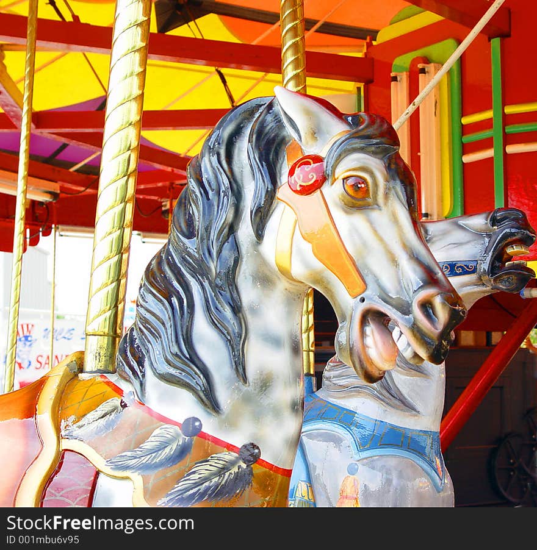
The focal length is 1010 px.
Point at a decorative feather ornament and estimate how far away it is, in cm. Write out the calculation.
Pixel: (215, 478)
Edges: (158, 505), (260, 455)
Size in pixels = sqrt((260 - 158)^2 + (505 - 455)^2) = 114 px
Physical size: about 15.3 cm
Distance from the camera = focal length * physical size / size in pixels = 1010 * 15.3 / 114 = 135.6 cm
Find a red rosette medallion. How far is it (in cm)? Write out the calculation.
Pixel: (307, 174)
Edges: (294, 192), (320, 156)
Size in pixels = sqrt((320 - 294)^2 + (192 - 156)^2) = 44 px
Physical size: about 5.9 cm
Distance from the camera = focal length * physical size / size in pixels = 1010 * 5.9 / 44 = 135.4 cm
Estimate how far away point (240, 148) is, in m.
1.408
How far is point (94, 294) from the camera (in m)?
1.521
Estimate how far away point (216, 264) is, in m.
1.381
